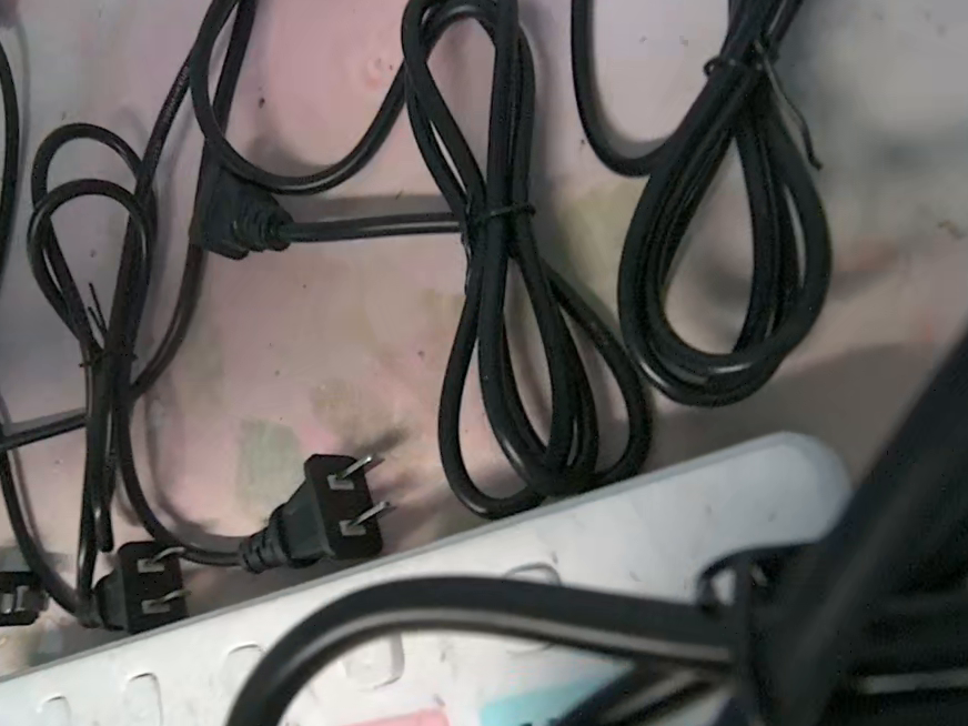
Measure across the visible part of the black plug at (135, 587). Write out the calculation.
Real span ≈ 2.9 cm
Edge pixels: (94, 595), (182, 579)
Span in the image = √((182 − 94)² + (595 − 579)²) = 89 px
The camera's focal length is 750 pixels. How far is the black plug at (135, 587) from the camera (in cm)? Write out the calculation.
Depth = focal length × real span / span in the image = 750 × 2.9 / 89 = 24.4 cm
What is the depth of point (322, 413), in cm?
22.4
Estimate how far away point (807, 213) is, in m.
0.137
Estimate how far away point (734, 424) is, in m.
0.162
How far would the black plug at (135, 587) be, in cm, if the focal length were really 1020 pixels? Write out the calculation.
Depth = focal length × real span / span in the image = 1020 × 2.9 / 89 = 33.2 cm
